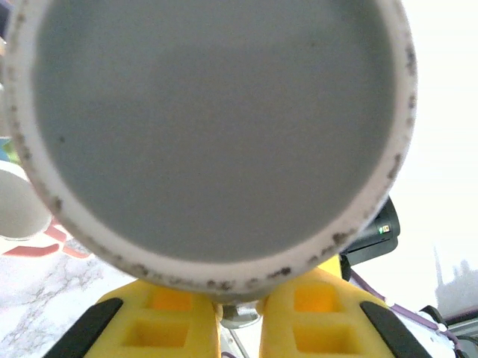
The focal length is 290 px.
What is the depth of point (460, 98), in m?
0.581
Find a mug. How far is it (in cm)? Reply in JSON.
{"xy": [216, 143], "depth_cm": 5.3}
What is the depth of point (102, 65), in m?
0.054
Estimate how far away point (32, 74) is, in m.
0.052
